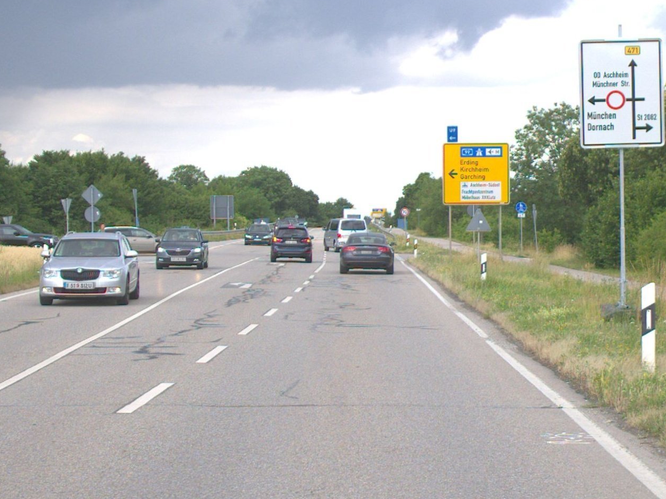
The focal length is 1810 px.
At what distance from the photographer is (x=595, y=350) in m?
21.1

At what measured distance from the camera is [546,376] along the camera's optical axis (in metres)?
19.2

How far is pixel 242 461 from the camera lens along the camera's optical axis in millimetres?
11861

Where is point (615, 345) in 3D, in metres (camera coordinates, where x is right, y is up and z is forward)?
(3.28, -1.11, 20.98)

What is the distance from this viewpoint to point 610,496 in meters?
10.4

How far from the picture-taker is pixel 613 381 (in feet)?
53.3

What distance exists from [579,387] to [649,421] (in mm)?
3928

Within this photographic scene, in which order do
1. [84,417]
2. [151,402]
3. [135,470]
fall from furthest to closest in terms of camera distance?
[151,402] > [84,417] > [135,470]

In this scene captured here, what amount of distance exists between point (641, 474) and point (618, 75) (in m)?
16.2

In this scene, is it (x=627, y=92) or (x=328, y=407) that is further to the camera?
(x=627, y=92)

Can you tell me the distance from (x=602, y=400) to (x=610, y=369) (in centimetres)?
152

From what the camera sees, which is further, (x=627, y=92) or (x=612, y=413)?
(x=627, y=92)

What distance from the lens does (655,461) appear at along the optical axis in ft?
39.2

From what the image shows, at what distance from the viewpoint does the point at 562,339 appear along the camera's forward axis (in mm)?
23048

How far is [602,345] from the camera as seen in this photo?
21069mm

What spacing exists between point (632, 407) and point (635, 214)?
179ft

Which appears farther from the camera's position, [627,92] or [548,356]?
[627,92]

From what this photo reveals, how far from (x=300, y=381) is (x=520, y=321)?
11313 millimetres

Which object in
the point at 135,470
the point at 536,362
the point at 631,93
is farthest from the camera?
the point at 631,93

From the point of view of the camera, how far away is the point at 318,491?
10.6 m

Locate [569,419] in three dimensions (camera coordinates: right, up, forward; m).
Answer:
(1.90, -1.36, 14.52)

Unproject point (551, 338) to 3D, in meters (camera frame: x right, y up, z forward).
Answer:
(2.89, -1.17, 23.95)

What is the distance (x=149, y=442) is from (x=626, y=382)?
4.93 m
